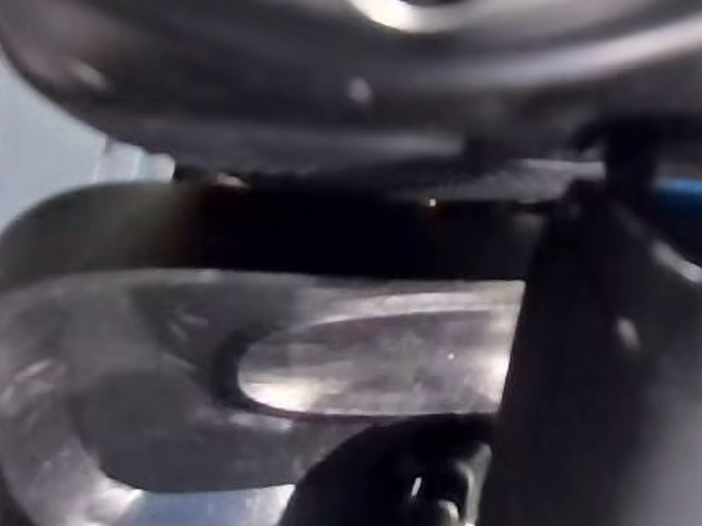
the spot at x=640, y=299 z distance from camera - 0.04 m
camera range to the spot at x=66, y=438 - 0.13 m
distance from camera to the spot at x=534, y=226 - 0.08 m
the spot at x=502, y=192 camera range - 0.07 m
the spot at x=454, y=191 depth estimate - 0.08 m
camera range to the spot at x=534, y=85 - 0.05 m
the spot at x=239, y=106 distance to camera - 0.06 m
